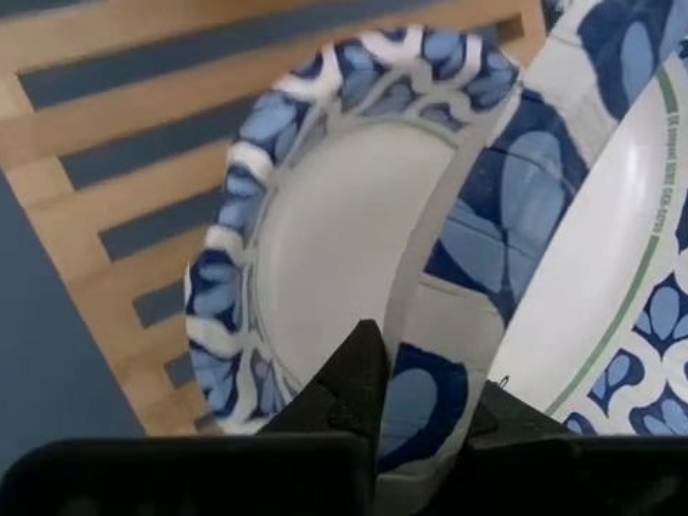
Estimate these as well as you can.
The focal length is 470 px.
Hey, which is nearer the camera, the point at [407, 128] or the point at [68, 310]?
Answer: point at [68, 310]
Is the point at [37, 370] located more distant from the camera compared to the point at [492, 158]? Return a boolean.
Answer: True
Give me the range from the camera to the blue-rimmed white dish at [308, 245]. (in inches) Digits only.
Answer: 7.6
What is the depth value of the point at [581, 50]? (in inches) Digits only.
Answer: 2.3
Depth estimate for the point at [321, 406], please. (in inches) Digits only.
Answer: 2.6
Tell me the distance from the camera to the point at [367, 20]. (in inches) Digits only.
Answer: 8.1
